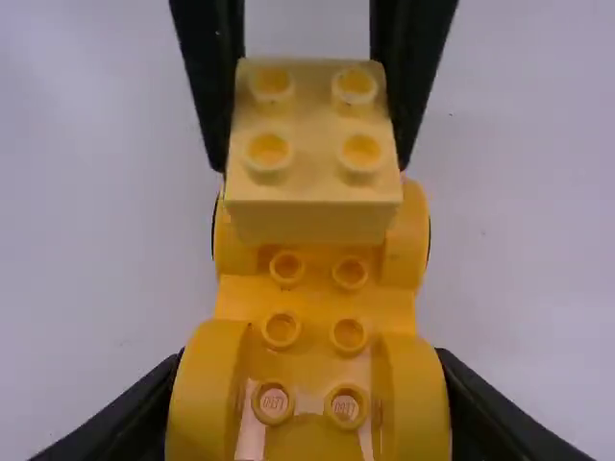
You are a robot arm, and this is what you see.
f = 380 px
camera to the yellow build near (310, 367) distance pls
No need to be exact.
Answer: Roughly 88 mm from the viewpoint.
Where is the yellow build near (310, 367) vertically relative to where my hand is pointing, in the wrist camera image? No need to be exact.
Answer: You need 7 mm up.
